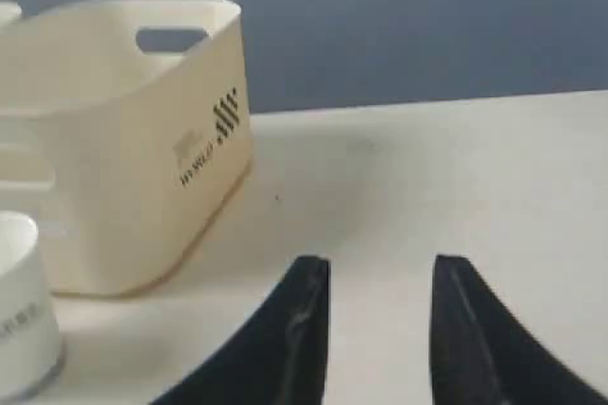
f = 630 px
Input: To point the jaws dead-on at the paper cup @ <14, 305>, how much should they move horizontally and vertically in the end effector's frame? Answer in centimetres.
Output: Move the gripper 19.7 cm left and 13.6 cm down.
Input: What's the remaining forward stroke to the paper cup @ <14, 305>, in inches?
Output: Roughly 7.5 in.
